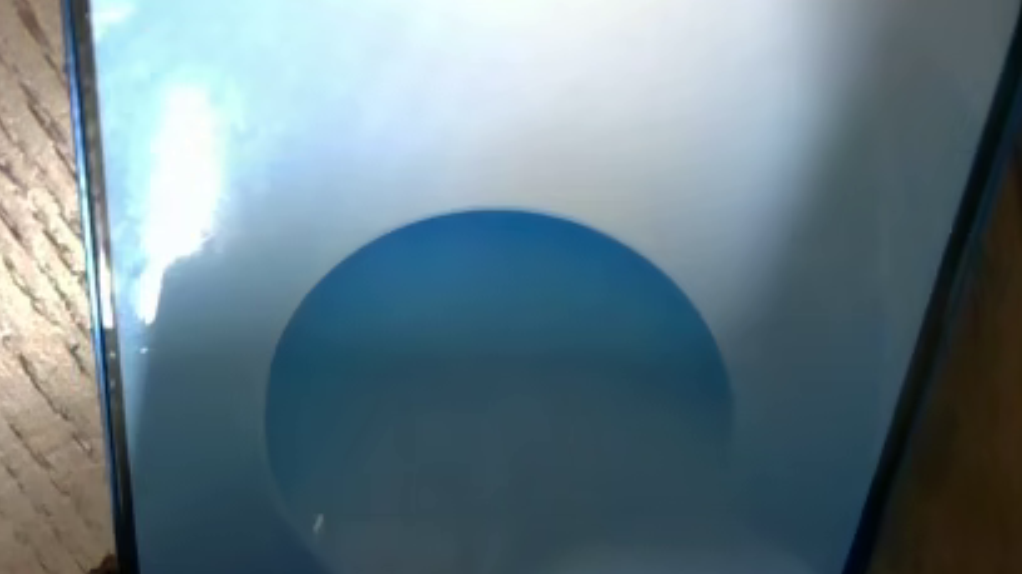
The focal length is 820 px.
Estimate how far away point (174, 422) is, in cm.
8.2
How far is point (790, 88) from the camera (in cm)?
6.8
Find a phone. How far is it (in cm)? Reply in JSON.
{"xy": [539, 171], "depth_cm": 7.1}
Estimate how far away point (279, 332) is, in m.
0.078
